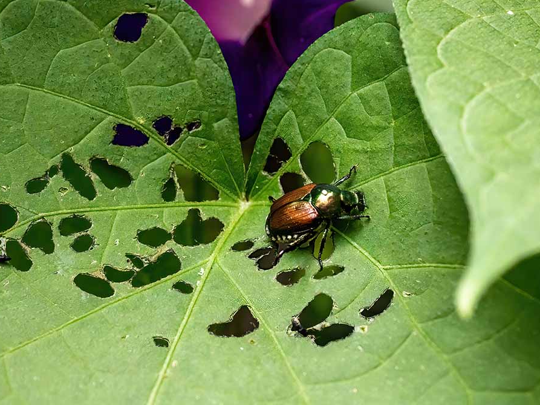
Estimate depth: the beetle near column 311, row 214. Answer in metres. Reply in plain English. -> 0.118 m or so.
